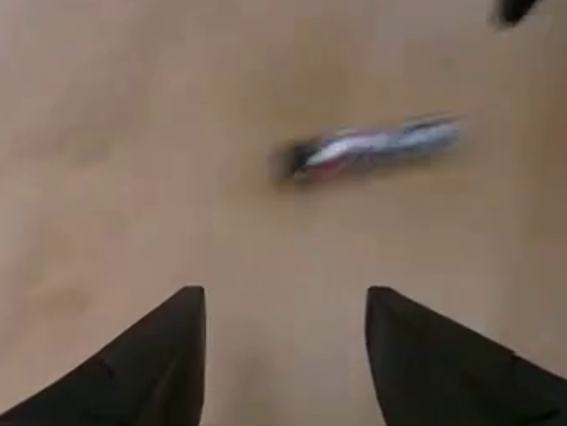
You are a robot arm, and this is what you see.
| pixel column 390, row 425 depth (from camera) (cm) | 9.5 |
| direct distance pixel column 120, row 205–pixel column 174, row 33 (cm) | 6.1 |
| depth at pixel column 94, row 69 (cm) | 17.1 |
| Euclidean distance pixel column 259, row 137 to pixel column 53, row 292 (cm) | 6.9 |
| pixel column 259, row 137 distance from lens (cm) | 15.2 |
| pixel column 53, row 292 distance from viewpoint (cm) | 14.0 |
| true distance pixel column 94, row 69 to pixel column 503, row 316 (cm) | 13.6 |
